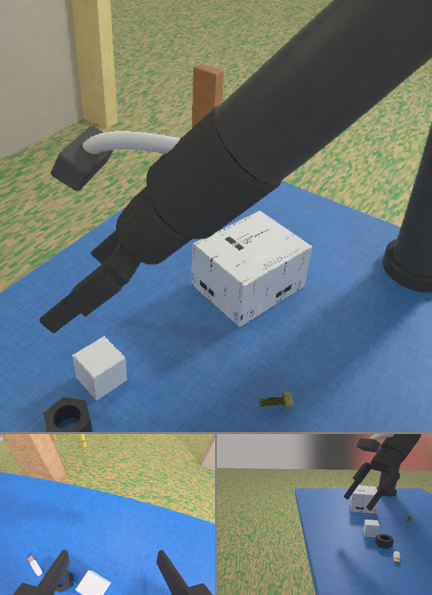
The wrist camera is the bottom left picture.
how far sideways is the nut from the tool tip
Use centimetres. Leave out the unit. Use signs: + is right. -7.2
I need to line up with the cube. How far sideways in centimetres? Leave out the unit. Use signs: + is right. -2.8
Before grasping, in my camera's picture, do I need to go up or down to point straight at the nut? down
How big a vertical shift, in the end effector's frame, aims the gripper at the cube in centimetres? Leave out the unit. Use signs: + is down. 5.7
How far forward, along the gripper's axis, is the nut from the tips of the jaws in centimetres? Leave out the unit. 3.0
